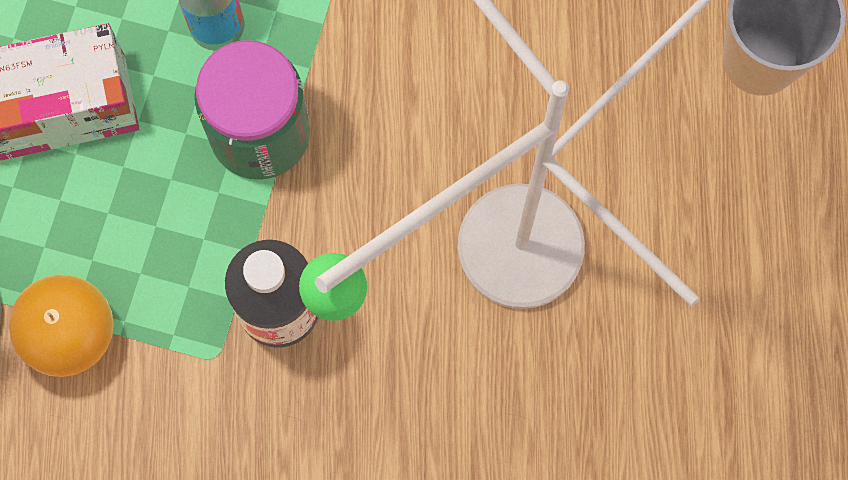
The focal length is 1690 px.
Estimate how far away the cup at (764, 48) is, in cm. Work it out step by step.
Actual span ≈ 7.8 cm
Opposite edges: (723, 48), (834, 48)
Span in the image = 834 - 723 = 111 px
Distance = focal length · actual span / span in the image = 1690 · 7.8 / 111 = 118.8 cm
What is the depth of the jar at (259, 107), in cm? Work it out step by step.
Actual span ≈ 8.3 cm
Opposite edges: (201, 122), (304, 97)
Span in the image = √((304 - 201)² + (122 - 97)²) = 106 px
Distance = focal length · actual span / span in the image = 1690 · 8.3 / 106 = 132.3 cm
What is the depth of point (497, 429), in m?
1.363
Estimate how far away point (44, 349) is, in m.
1.307
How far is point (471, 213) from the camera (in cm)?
139.1
